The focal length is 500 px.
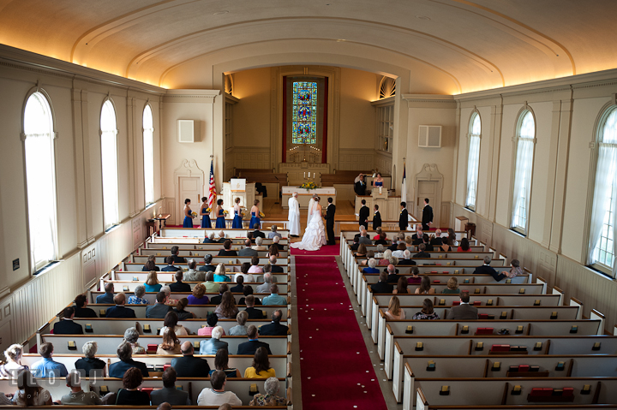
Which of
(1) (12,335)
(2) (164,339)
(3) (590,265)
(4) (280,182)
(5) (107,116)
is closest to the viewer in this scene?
(2) (164,339)

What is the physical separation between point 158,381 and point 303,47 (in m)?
15.9

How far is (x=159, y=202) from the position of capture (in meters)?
18.8

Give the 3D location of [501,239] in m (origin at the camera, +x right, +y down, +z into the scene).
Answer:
(5.90, 1.05, 15.23)

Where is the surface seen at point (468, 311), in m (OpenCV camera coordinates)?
(2.55, 1.70, 7.95)

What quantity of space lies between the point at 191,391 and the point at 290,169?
70.1ft

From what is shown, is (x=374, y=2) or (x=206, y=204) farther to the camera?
(x=206, y=204)

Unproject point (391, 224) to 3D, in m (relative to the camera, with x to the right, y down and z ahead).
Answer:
(2.95, 0.70, 17.78)

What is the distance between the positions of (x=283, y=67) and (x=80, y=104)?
52.0 feet

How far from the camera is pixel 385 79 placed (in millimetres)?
25344

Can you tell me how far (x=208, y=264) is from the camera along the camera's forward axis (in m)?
10.1

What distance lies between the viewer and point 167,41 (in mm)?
14898

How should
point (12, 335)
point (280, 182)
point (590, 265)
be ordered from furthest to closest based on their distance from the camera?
point (280, 182)
point (590, 265)
point (12, 335)

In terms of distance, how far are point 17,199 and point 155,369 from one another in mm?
4539

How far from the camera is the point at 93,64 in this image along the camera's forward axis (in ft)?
40.3

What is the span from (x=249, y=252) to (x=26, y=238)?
4.44 meters

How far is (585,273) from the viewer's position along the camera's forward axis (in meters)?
10.6

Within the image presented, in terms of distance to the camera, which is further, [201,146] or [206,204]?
[201,146]

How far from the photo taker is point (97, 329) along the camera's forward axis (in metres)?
7.54

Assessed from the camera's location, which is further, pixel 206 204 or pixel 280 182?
pixel 280 182

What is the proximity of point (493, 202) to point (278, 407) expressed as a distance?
41.3 ft

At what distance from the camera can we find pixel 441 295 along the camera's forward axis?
8867 millimetres

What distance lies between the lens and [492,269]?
1033cm
